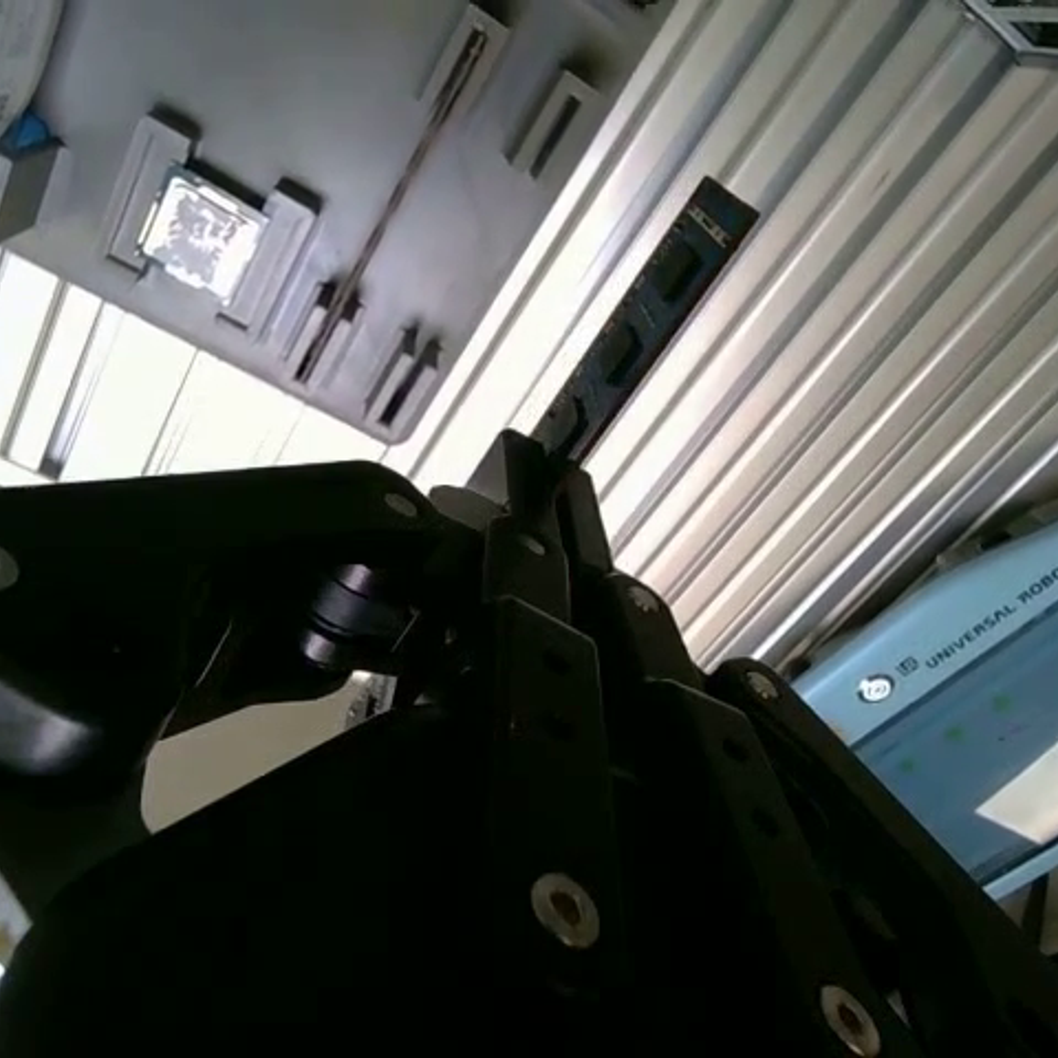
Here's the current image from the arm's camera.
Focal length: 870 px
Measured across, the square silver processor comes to 3.7 centimetres.
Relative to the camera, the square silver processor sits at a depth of 30.8 centimetres.
